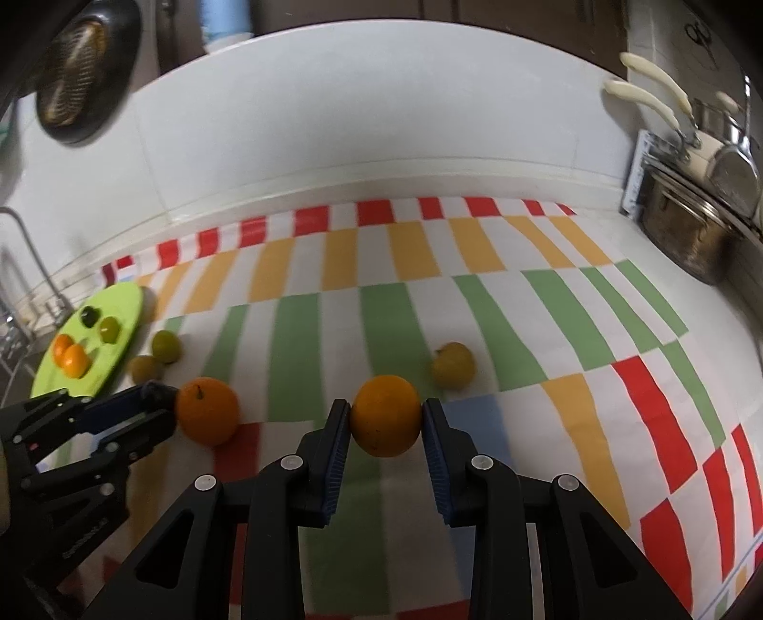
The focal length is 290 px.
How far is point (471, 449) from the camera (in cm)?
8.1
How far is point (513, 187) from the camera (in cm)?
33.4
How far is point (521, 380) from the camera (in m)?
0.169
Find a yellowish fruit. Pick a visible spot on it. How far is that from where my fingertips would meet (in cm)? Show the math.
Where the fingertips would meet: at (388, 409), depth ≈ 12.9 cm
Yellowish fruit: at (453, 365), depth ≈ 15.7 cm
Ahead = object depth - fingertip depth = 15.7 - 12.9 = 2.8 cm
Right of the fingertips ≈ 3.6 cm
Down from the fingertips ≈ -1.6 cm
Total distance = √(ahead² + right² + down²) = √(2.8² + 3.6² + (-1.6)²) = 4.8 cm
